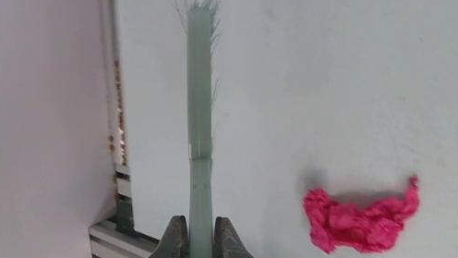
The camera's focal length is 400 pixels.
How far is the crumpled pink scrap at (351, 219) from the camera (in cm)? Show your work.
Physical size ≈ 7.7 cm
Edges: (310, 225), (416, 211)
Size in pixels = √((416 - 310)² + (225 - 211)²) = 107 px
Depth = focal length × physical size / size in pixels = 400 × 7.7 / 107 = 28.8 cm
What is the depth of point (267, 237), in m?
0.367
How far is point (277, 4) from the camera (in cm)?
30.1
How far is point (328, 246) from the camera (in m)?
0.311
